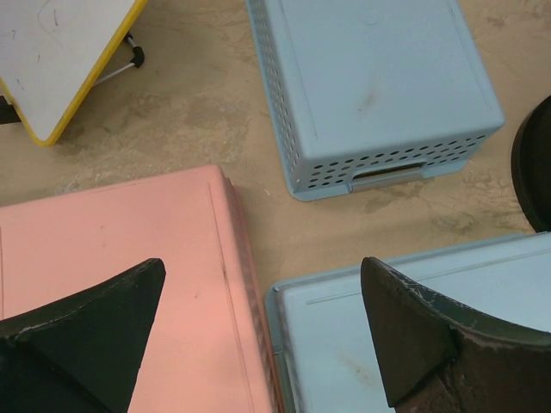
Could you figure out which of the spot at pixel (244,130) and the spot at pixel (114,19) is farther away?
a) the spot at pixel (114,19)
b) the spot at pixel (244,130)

b

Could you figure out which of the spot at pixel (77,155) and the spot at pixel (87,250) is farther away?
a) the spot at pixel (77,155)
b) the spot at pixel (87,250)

a

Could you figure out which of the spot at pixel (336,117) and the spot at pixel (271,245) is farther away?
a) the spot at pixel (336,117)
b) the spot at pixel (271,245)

b

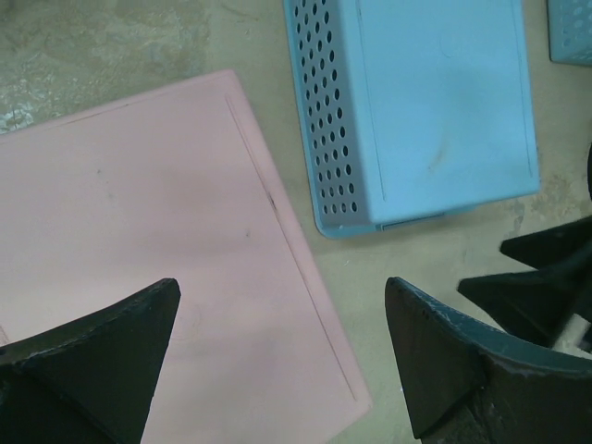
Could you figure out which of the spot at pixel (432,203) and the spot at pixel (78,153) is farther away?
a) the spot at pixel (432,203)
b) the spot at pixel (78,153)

a

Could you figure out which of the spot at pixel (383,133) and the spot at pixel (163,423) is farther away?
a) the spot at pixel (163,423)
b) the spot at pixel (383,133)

b

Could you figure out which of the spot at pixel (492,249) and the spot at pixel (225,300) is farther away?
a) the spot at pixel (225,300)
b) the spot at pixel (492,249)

b

